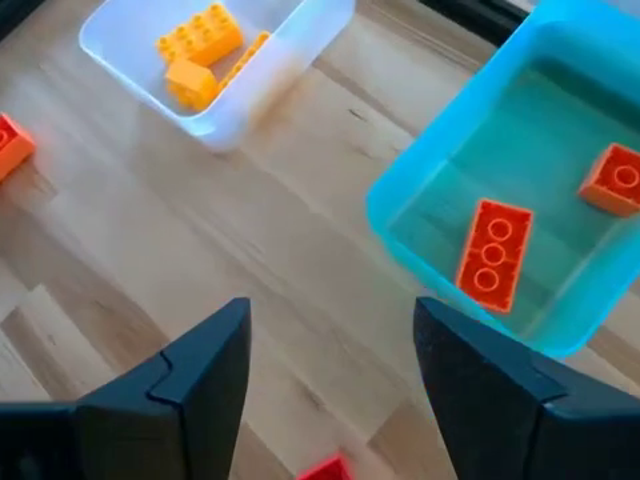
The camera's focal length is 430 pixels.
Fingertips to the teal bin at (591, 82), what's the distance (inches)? About 11.2 inches from the teal bin at (591, 82).
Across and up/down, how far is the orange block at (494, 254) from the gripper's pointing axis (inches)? Go 4.3 inches to the right and 1.7 inches down.
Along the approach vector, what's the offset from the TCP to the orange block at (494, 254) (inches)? Around 5.8 inches to go.
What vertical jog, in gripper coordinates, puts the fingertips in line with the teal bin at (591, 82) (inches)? The TCP, moving up or down in the gripper's frame to center on the teal bin at (591, 82), needs to go 2.2 inches up.
